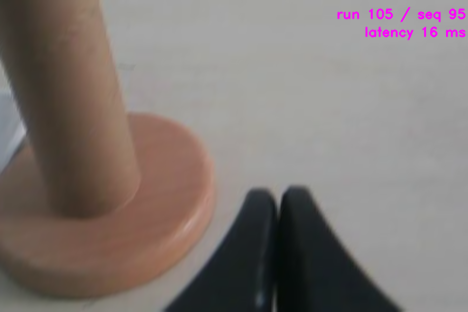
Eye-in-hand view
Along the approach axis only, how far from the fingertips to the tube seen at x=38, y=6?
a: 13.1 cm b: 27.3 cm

a

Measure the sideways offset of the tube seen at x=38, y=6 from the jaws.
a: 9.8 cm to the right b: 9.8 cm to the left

b

